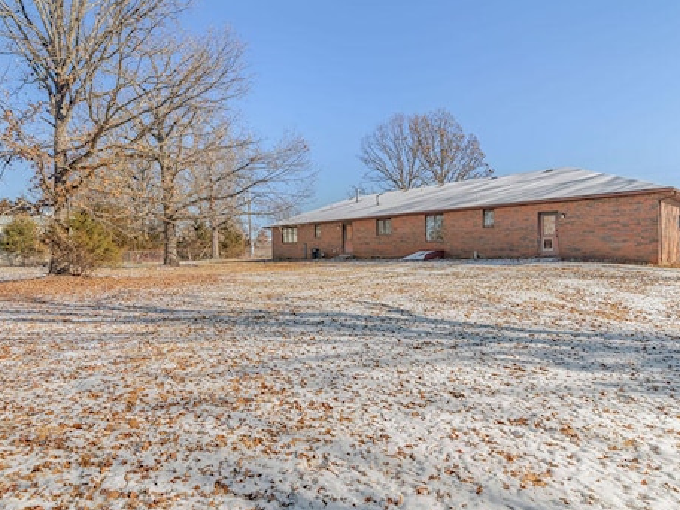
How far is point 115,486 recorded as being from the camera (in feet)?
7.35

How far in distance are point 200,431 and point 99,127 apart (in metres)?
12.3

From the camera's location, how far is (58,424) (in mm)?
2926

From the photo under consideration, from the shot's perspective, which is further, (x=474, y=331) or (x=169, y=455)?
(x=474, y=331)

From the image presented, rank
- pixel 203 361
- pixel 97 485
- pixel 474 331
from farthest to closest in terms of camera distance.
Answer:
pixel 474 331 → pixel 203 361 → pixel 97 485

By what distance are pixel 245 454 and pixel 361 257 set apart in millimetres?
22272

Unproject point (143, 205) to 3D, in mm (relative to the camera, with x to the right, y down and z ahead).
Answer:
(-7473, -1895, 15457)

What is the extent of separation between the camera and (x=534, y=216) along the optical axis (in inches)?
729

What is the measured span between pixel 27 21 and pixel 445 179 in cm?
3143

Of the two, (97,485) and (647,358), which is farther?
(647,358)

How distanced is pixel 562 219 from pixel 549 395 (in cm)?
1590

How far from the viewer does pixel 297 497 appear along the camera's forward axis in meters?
2.26

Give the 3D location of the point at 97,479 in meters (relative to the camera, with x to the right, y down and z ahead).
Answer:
(-1.38, 1.27, 2.29)

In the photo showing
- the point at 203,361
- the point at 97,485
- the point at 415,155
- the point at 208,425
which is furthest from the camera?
the point at 415,155

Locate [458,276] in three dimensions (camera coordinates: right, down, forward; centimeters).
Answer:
(343, 63, 1268)

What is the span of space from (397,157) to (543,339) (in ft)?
114

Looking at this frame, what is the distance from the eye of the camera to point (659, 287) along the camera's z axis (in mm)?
10353

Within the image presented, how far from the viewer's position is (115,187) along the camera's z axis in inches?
496

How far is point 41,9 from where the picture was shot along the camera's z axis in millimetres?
12152

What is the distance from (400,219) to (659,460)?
20.4 m

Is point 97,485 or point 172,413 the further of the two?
point 172,413

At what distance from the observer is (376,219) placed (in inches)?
950

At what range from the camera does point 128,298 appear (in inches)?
352
